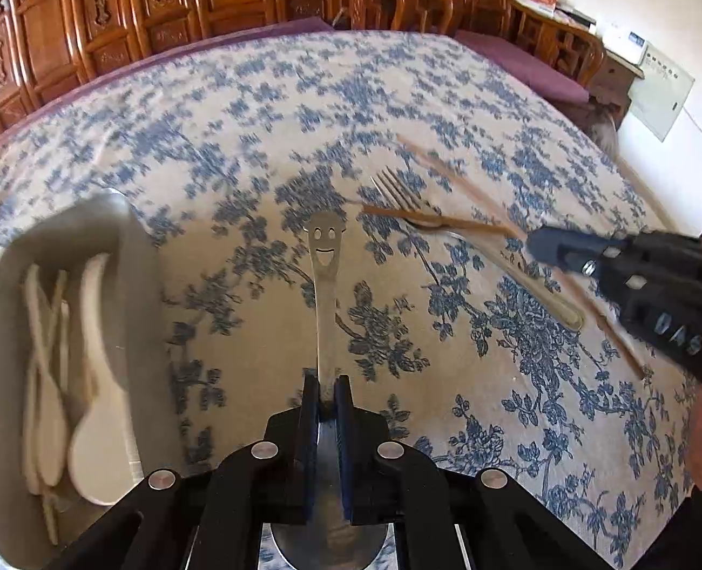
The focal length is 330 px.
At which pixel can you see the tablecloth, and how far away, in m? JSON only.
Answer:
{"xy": [231, 114], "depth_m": 0.299}

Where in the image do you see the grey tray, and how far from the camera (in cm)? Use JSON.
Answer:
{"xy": [139, 281], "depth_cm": 14.7}

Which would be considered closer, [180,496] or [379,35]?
[180,496]

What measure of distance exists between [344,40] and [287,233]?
470 mm

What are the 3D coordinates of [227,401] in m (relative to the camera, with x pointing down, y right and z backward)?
(0.059, -0.063, -0.154)

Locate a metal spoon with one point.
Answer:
(326,281)

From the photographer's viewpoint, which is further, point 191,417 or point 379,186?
point 379,186

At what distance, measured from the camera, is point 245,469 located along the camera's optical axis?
6.8 centimetres

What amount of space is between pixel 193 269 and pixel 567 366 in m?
0.248

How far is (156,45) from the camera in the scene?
0.765 meters

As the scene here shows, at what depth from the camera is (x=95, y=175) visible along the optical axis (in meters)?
0.247

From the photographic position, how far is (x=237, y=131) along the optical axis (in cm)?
28.0

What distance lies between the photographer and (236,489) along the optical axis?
6.0 cm

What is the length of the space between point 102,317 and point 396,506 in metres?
0.202

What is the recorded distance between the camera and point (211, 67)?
38.8cm

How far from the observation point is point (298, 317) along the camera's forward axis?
0.182 m

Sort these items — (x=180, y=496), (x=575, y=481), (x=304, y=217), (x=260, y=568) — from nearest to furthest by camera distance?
(x=180, y=496)
(x=260, y=568)
(x=575, y=481)
(x=304, y=217)

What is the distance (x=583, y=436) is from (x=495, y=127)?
0.319 m

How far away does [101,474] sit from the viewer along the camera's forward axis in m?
0.097

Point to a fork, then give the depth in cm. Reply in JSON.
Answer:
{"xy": [486, 250], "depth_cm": 21.8}

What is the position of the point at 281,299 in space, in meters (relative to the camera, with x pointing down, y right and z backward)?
(0.008, -0.040, -0.187)
